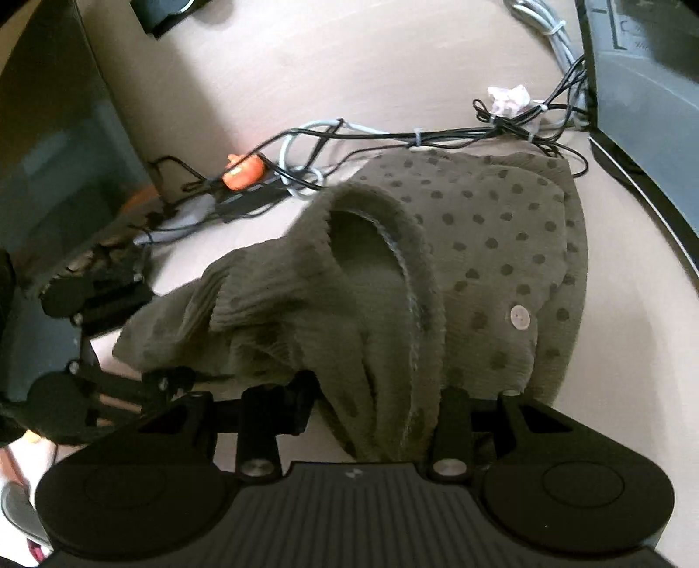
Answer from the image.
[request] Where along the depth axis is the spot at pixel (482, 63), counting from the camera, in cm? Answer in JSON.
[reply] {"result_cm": 28.0}
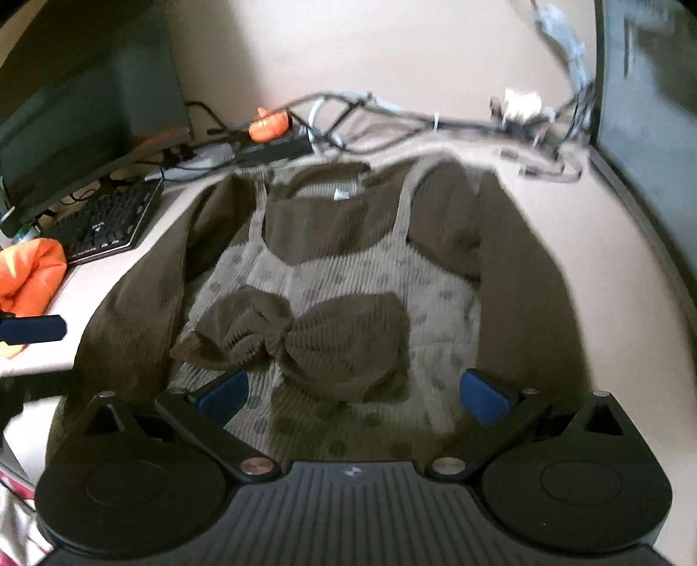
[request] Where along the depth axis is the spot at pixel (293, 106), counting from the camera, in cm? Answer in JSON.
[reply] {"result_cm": 41.6}
